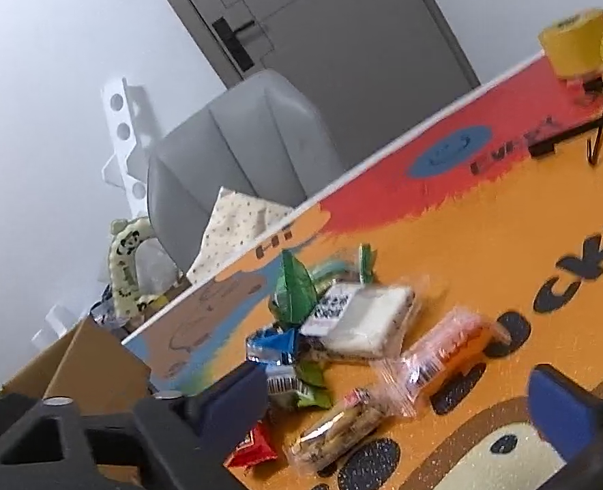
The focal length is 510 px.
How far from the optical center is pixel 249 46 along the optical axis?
183.0 cm

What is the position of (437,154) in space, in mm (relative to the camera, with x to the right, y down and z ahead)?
(133, -90, 488)

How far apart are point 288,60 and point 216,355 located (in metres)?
1.636

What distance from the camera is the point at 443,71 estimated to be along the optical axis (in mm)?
1912

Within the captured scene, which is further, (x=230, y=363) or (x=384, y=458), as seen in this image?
(x=230, y=363)

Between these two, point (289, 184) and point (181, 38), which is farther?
point (181, 38)

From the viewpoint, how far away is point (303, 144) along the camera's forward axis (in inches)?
40.93

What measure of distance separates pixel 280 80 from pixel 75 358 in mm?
853

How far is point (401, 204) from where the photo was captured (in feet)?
1.464

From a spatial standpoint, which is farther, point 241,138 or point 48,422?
point 241,138

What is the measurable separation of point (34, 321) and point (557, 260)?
2.377m

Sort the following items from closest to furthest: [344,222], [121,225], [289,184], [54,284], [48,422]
[48,422] < [344,222] < [289,184] < [121,225] < [54,284]

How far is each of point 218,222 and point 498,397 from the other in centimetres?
93.9

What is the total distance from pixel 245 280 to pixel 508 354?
0.343 meters

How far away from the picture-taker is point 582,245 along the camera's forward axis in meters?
0.252

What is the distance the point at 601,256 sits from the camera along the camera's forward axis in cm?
23.6

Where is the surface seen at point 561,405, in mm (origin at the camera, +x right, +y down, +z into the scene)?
(55, 35, 97)

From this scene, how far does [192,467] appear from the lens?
71 millimetres

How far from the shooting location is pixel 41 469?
6.5cm

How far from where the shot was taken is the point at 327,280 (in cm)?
36.3

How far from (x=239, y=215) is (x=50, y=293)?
1.454m

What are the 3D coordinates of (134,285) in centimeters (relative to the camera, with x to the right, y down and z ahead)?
(-60.0, 14.1, 174.8)

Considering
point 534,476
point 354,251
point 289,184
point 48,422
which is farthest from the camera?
point 289,184
